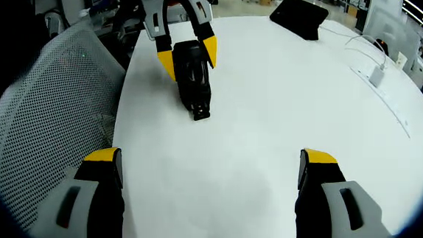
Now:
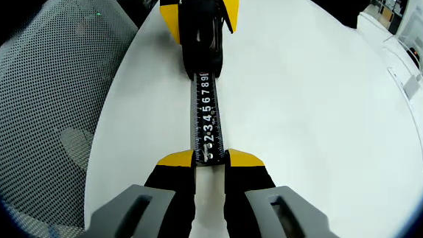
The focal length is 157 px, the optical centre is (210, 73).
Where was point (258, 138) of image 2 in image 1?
[248, 144]
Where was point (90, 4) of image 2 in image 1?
[82, 48]
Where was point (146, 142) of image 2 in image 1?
[161, 164]
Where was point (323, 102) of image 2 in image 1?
[295, 108]
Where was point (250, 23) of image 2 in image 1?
[225, 54]
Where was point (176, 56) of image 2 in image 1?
[170, 91]
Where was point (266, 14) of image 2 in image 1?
[237, 43]
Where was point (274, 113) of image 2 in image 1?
[256, 124]
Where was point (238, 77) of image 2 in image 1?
[223, 101]
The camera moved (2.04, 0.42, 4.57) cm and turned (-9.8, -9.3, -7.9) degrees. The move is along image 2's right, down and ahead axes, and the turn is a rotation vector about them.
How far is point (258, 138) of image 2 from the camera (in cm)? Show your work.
Same point in image 1: (248, 144)
Lens distortion: too large to triangulate
Depth by eye ≈ 13.4 cm
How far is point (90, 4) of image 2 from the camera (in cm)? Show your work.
Same point in image 1: (82, 48)
Lens distortion: too large to triangulate
Depth by eye ≈ 20.2 cm
